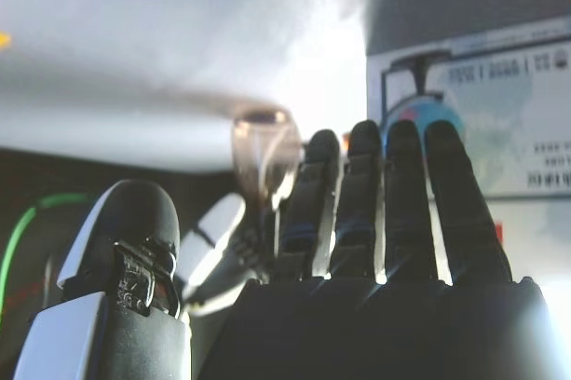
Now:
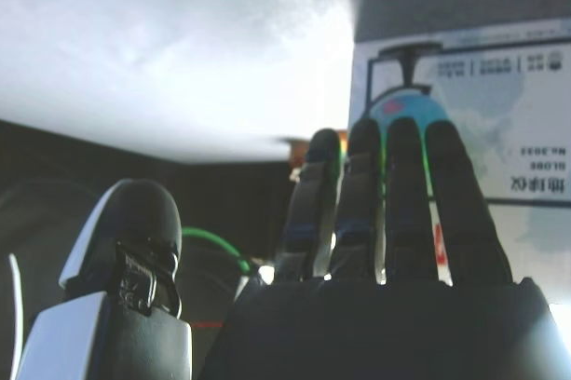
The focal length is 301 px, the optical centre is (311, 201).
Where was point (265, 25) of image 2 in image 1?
[281, 44]
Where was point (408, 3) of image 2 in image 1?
[418, 16]
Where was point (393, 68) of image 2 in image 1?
[406, 78]
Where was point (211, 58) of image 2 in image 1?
[226, 76]
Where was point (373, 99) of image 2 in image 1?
[388, 109]
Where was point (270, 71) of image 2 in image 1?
[282, 84]
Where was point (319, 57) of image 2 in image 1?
[331, 68]
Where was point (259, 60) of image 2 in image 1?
[272, 75]
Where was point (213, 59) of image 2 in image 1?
[228, 77]
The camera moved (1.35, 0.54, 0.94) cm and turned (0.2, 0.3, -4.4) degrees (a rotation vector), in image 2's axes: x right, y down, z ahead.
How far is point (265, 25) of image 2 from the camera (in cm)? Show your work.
Same point in image 1: (281, 44)
Lens distortion: small
Corrected for the turn = (281, 44) rotated by (-0.2, -0.3, 4.4) degrees = (292, 43)
Disparity in x = 292 - 265 = 27 px
Pixels from centre = 292 - 311 = -19 px
Depth = (focal length * move right - pixels from centre * move ahead) / disparity = (301 * 1.35 - (-19) * 0.94) / 27 = (406.35 - (-17.86)) / 27 = 424.21 / 27 = 15.7 cm
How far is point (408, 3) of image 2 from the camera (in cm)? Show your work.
Same point in image 1: (418, 16)
Lens distortion: small
Corrected for the turn = (418, 16) rotated by (-0.2, -0.3, 4.4) degrees = (430, 26)
Disparity in y = 26 - 3 = 23 px
Pixels from centre = 26 - 201 = -175 px
Depth = (focal length * move down - pixels from centre * move ahead) / disparity = (301 * 0.54 - (-175) * 0.94) / 23 = (162.54 - (-164.5)) / 23 = 327.04 / 23 = 14.2 cm
